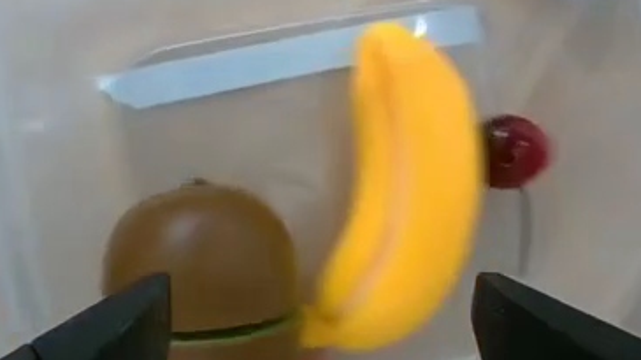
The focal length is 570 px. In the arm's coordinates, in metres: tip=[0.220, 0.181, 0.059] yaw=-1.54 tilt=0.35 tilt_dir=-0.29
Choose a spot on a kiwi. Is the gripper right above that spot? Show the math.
Kiwi: pixel (201, 304)
Spot straight below the gripper: (305, 275)
Offset right in the image ≈ -0.027 m
Offset up in the image ≈ -0.005 m
Image right, in the arm's axes = (cos(yaw), sin(yaw)) = (cos(-1.54), sin(-1.54)) = (0.031, -1.000)
Image up, in the arm's axes = (-sin(yaw), cos(yaw)) = (1.000, 0.031)
Move = offset right · image right + offset up · image up = -0.027 · (0.031, -1.000) + (-0.005) · (1.000, 0.031) = (-0.006, 0.027) m
Goal = tip + move = (0.220, 0.181) + (-0.006, 0.027) = (0.214, 0.208) m
Distance to move = √((-0.006)² + 0.027²) = 0.028 m
Lined up (within 0.02 m)? 0.028 ≥ 0.02, so no
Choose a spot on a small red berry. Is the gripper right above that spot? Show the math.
Small red berry: pixel (511, 151)
Spot straight below the gripper: (305, 275)
Offset right in the image ≈ 0.066 m
Offset up in the image ≈ 0.034 m
Image right, in the arm's axes = (cos(yaw), sin(yaw)) = (cos(-1.54), sin(-1.54)) = (0.031, -1.000)
Image up, in the arm's axes = (-sin(yaw), cos(yaw)) = (1.000, 0.031)
Move = offset right · image right + offset up · image up = 0.066 · (0.031, -1.000) + 0.034 · (1.000, 0.031) = (0.036, -0.065) m
Goal = tip + move = (0.220, 0.181) + (0.036, -0.065) = (0.256, 0.116) m
Distance to move = √(0.036² + (-0.065)²) = 0.074 m
Lined up (within 0.02 m)? 0.074 ≥ 0.02, so no
